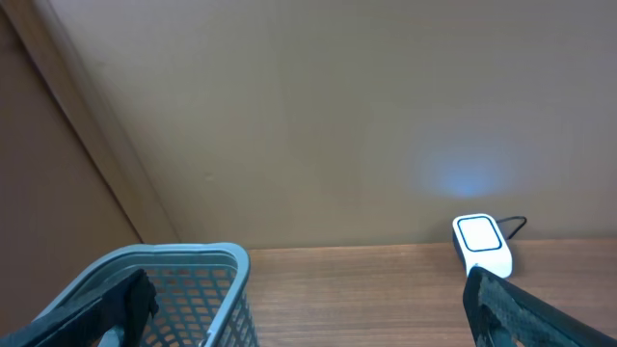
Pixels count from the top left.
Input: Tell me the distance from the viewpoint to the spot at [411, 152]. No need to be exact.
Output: Approximately 70 cm
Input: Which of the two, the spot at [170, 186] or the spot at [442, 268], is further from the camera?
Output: The spot at [170, 186]
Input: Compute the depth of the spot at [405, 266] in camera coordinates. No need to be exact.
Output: Approximately 74 cm
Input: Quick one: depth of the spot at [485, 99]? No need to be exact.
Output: Approximately 61 cm
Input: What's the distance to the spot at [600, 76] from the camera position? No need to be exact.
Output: Approximately 56 cm
